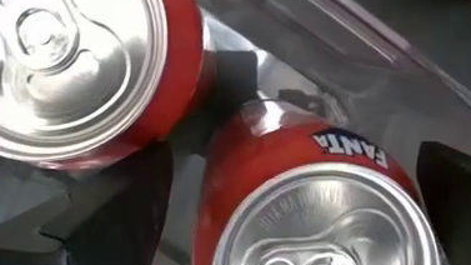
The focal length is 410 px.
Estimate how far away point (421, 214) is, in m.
0.09
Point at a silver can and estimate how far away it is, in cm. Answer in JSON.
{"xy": [329, 250], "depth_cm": 8.8}
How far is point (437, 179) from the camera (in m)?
0.09
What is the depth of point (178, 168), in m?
0.22
